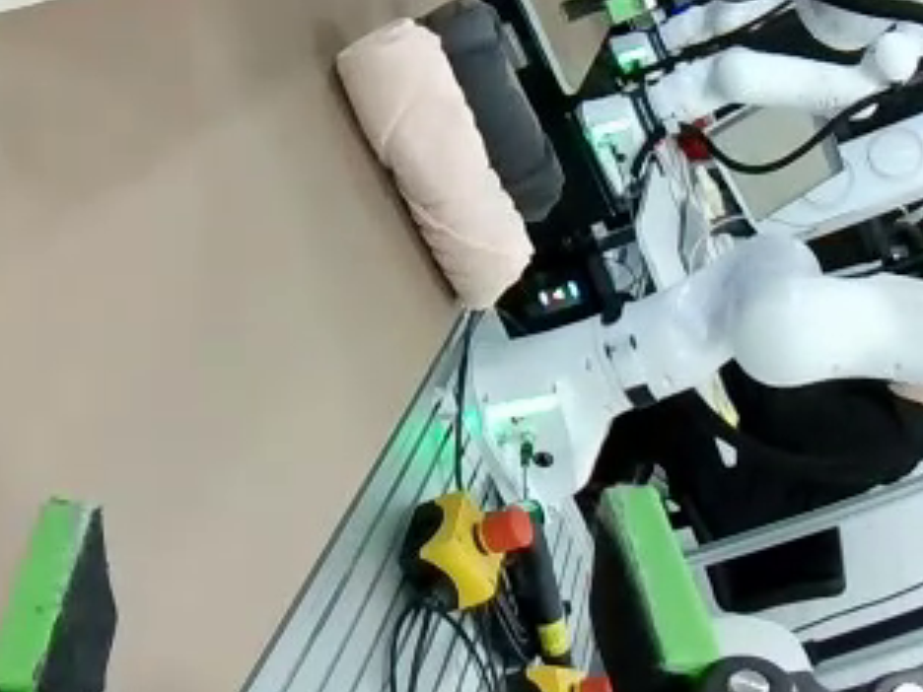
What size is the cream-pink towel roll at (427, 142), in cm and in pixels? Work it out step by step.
Real size ≈ 21.5 cm
Opposite edges: (375, 30), (498, 296)
Apparent size = √((498 - 375)² + (296 - 30)²) = 293 px
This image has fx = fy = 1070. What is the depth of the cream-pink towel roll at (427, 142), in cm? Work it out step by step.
Distance = focal length · real size / apparent size = 1070 · 21.5 / 293 = 78.5 cm
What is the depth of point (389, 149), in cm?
76.7
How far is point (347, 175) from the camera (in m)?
0.73
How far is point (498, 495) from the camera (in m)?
1.09
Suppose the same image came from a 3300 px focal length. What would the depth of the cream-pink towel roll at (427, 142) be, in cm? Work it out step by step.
Distance = focal length · real size / apparent size = 3300 · 21.5 / 293 = 242.2 cm
